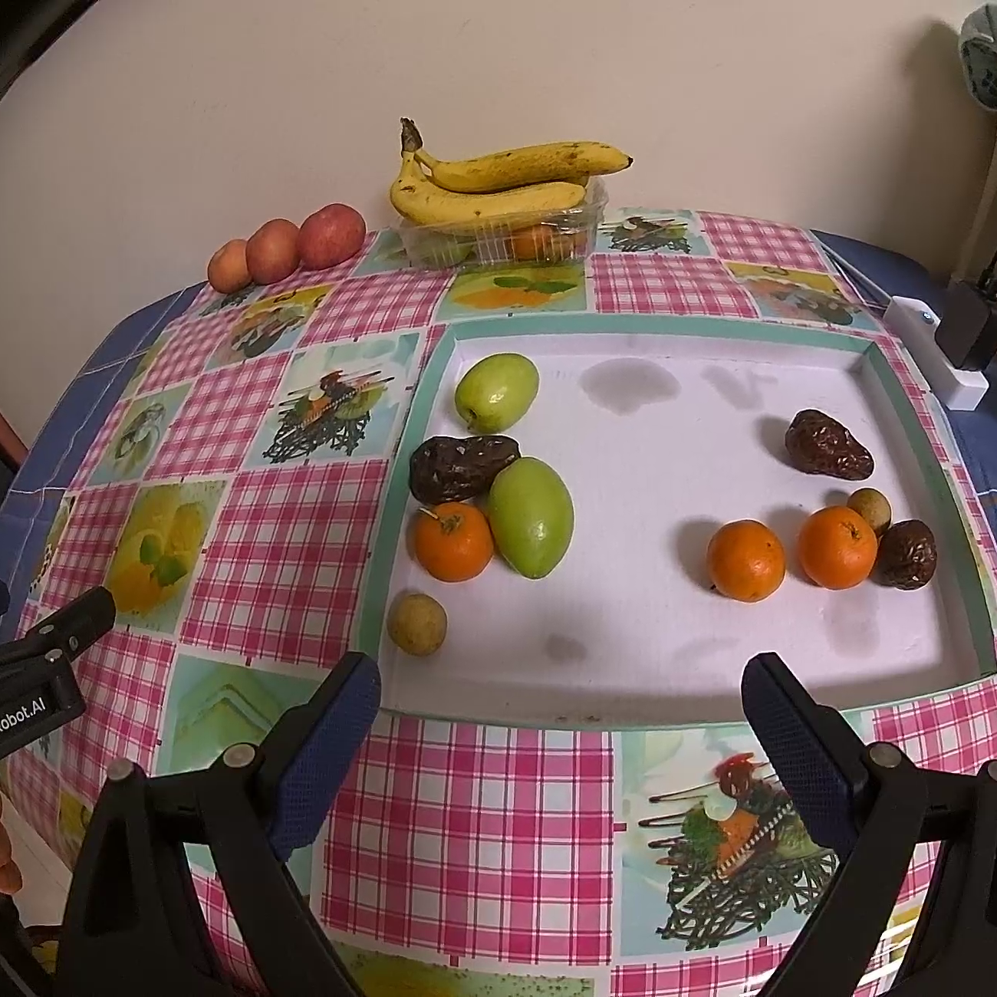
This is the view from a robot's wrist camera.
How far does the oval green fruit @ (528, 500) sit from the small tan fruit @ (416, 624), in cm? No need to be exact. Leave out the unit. 7
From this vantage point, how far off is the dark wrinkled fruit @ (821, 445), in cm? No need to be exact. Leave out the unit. 21
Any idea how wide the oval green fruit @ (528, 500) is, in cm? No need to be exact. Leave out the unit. 4
